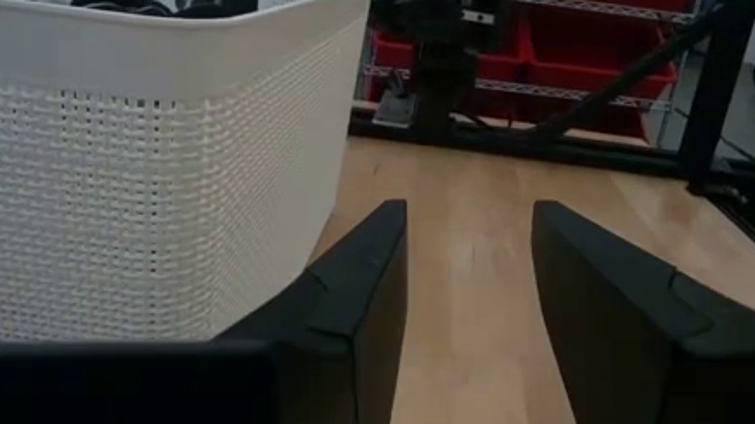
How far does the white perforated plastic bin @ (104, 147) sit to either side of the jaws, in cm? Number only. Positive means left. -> +11.9
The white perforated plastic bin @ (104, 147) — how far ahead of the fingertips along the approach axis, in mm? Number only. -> 79
